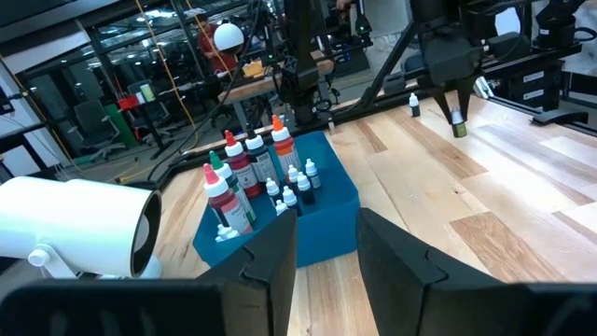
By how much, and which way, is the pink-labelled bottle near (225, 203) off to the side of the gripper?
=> It's 4.1 inches to the left.
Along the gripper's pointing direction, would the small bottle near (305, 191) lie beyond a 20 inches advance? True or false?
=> false
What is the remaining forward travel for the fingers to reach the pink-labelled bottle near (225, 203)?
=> That'd be 9.4 inches.
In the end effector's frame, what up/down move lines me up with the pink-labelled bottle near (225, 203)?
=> Move the gripper 4.3 inches down.
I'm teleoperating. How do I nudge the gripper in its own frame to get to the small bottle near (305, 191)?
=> Shift 0.2 inches to the left, 4.9 inches down and 12.1 inches forward.
